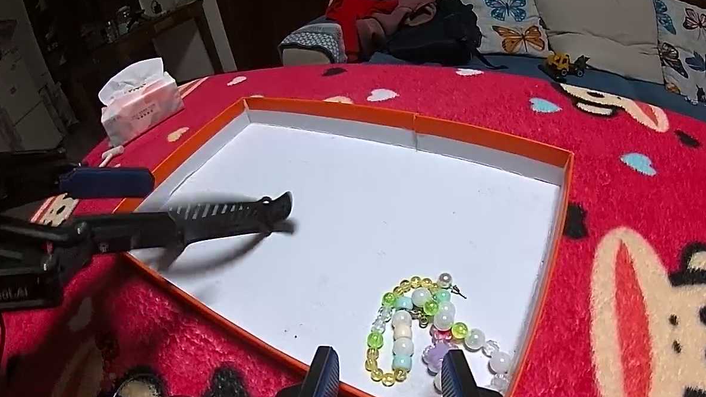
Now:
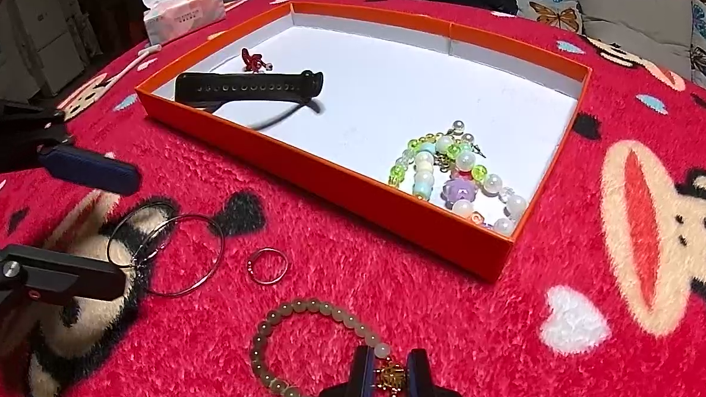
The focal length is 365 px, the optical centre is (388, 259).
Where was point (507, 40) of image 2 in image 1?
[478, 129]
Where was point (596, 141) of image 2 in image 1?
[583, 240]
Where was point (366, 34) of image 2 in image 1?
[326, 131]
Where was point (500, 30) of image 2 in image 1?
[468, 99]
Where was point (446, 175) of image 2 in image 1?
[426, 333]
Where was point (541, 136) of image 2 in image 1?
[523, 253]
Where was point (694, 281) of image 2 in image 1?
[687, 392]
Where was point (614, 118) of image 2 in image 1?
[600, 201]
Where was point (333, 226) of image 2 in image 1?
out of view
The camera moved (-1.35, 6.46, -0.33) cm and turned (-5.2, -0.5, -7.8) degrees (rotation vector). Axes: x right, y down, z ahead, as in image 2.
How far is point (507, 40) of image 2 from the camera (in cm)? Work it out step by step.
In image 1: (478, 129)
Lens distortion: too large to triangulate
Estimated depth: about 22.9 cm
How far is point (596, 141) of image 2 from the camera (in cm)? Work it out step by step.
In image 1: (583, 240)
Lens distortion: too large to triangulate
Estimated depth: about 20.3 cm
